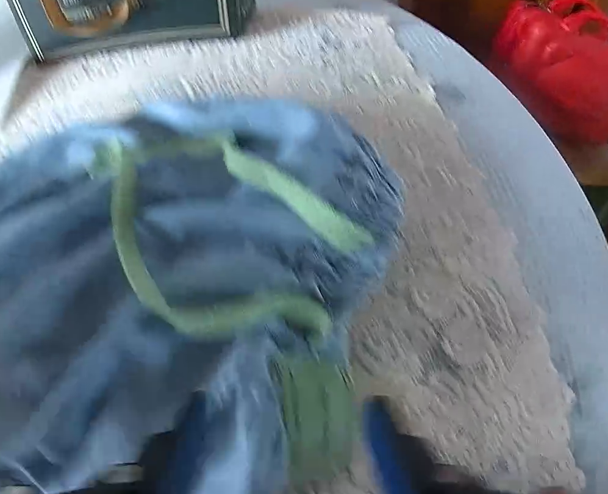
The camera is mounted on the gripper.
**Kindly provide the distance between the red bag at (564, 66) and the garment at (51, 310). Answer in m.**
Around 0.772 m.

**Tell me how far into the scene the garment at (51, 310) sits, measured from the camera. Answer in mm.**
Around 200 mm.

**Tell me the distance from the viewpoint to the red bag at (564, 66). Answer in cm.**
Around 48.2 cm.

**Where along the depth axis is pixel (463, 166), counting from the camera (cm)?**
Around 29.4 cm.

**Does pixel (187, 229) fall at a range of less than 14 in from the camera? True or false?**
True.

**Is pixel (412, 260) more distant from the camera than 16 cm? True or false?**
True.

